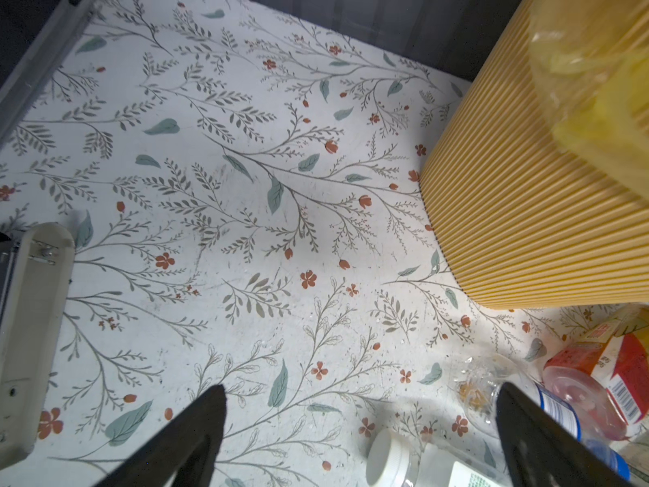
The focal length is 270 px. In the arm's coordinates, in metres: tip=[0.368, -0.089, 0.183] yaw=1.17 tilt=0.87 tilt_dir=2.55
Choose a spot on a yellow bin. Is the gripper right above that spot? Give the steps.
Yellow bin: pixel (547, 235)
Spot straight below the gripper: (315, 376)
Error right in the picture: about 0.140 m
Error up in the picture: about 0.085 m
Picture right, in the arm's axes = (cos(yaw), sin(yaw)) = (cos(1.17), sin(1.17)) = (0.390, 0.921)
Picture up, in the arm's axes = (-sin(yaw), cos(yaw)) = (-0.921, 0.390)
Move = error right * picture right + error up * picture up = 0.140 * (0.390, 0.921) + 0.085 * (-0.921, 0.390) = (-0.024, 0.162) m
New position = tip + move = (0.368, -0.089) + (-0.024, 0.162) = (0.344, 0.073) m
Length of the move = sqrt((-0.024)^2 + 0.162^2) = 0.164 m
Lined up (within 0.02 m)? 0.164 >= 0.02, so no
